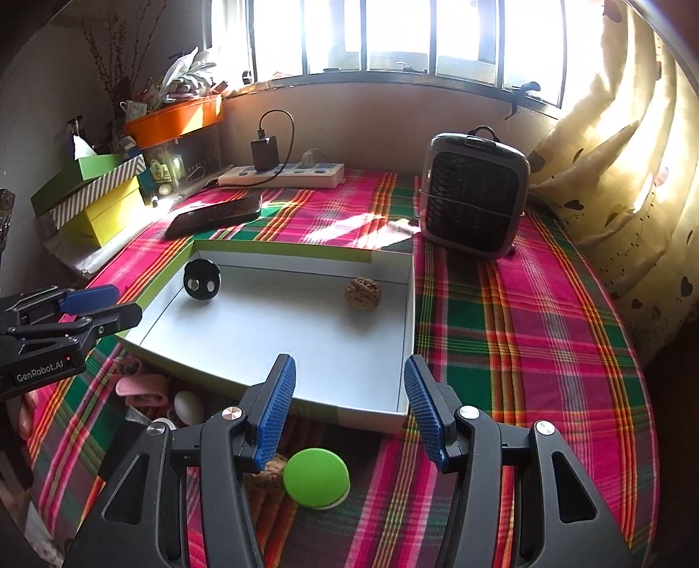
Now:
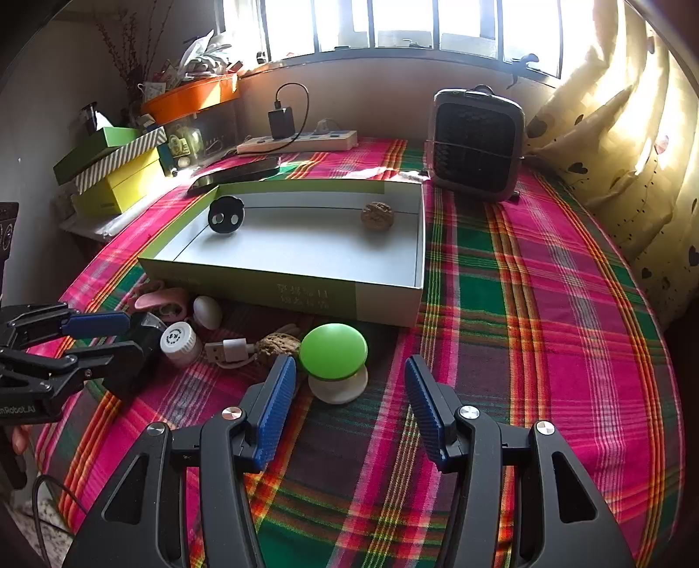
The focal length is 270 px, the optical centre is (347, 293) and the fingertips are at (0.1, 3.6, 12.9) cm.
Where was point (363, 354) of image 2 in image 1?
[345, 483]
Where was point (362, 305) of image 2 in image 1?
[344, 419]
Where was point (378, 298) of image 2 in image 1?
[360, 418]
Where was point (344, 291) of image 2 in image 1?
[326, 411]
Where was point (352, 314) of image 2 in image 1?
[334, 421]
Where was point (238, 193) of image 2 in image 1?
[215, 250]
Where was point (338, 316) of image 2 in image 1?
[319, 421]
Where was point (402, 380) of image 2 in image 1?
[382, 488]
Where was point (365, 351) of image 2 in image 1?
[346, 480]
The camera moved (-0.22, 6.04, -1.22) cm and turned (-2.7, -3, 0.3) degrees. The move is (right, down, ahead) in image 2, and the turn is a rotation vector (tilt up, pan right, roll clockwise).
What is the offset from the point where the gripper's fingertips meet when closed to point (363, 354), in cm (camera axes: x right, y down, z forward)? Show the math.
Same point in image 1: (345, 483)
Lens distortion: too large to triangulate
Depth by eye ≈ 12.5 cm
Right of the camera = (x - centre x) · depth / focal length = (363 - 347) · 12.5 / 270 = 0.7 cm
Down from the camera = (y - centre y) · depth / focal length = (354 - 293) · 12.5 / 270 = 2.8 cm
From the fingertips = (right, down, depth) - fingertips = (0.7, 2.8, 12.5) - (0.1, 3.6, 12.9) = (0.6, -0.8, -0.4) cm
Is that point where the fingertips would close? yes
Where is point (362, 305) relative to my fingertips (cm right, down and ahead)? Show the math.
Same point in image 1: (344, 419)
Lens distortion: too large to triangulate
Depth by eye ≈ 16.2 cm
Right of the camera = (x - centre x) · depth / focal length = (362 - 347) · 16.2 / 270 = 0.9 cm
Down from the camera = (y - centre y) · depth / focal length = (305 - 293) · 16.2 / 270 = 0.7 cm
From the fingertips = (right, down, depth) - fingertips = (0.9, 0.7, 16.2) - (0.1, 3.6, 12.9) = (0.8, -2.9, 3.3) cm
Is that point where the fingertips would close? no
